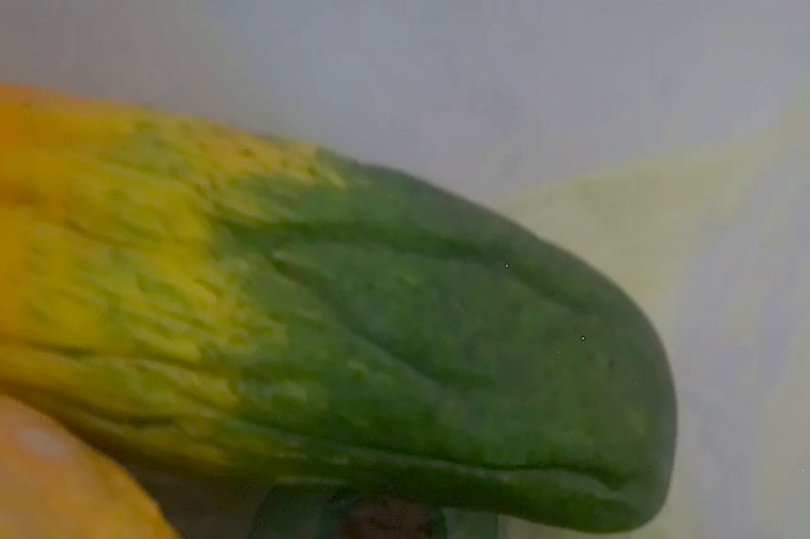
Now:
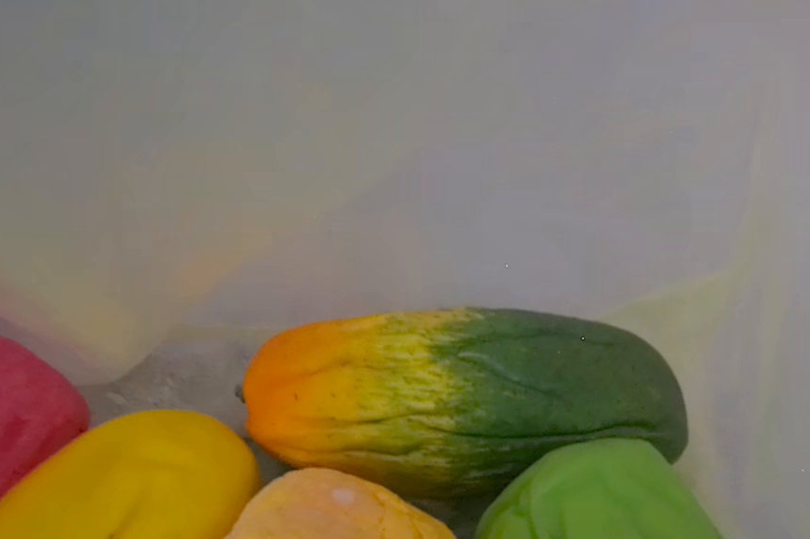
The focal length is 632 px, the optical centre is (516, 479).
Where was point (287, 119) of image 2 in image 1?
out of view
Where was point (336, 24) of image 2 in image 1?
out of view
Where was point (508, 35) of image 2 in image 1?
out of view
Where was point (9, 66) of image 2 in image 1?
out of view
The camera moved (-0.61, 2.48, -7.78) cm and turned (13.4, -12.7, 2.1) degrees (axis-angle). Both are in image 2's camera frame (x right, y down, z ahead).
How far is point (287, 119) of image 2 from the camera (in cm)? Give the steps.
Match in image 1: out of view, so can't triangulate
Estimated depth ≈ 25.3 cm
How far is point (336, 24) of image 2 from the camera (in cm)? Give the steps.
Match in image 1: out of view, so can't triangulate
Estimated depth ≈ 27.9 cm
